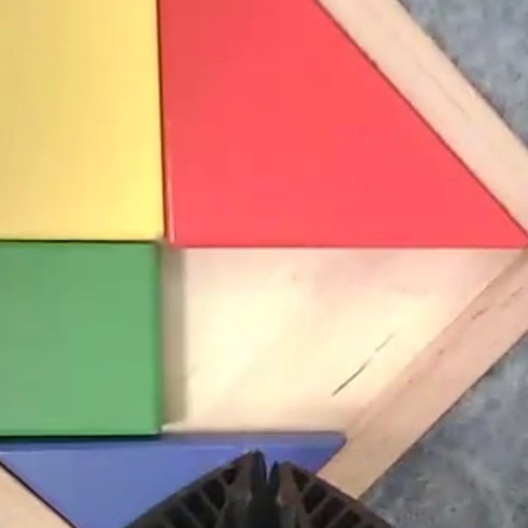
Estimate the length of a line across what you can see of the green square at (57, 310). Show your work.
True size ≈ 3.6 cm
Endpoints: (56, 243), (59, 435)
Size in pixels = √((59 - 56)² + (435 - 243)²) = 192 px
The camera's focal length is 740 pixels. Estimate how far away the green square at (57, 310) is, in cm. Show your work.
Distance = focal length · true size / size in pixels = 740 · 3.6 / 192 = 13.9 cm
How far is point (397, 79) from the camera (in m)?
0.135
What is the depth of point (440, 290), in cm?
14.8
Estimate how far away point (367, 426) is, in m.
0.146
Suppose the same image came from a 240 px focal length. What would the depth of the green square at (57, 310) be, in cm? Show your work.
Distance = focal length · true size / size in pixels = 240 · 3.6 / 192 = 4.5 cm
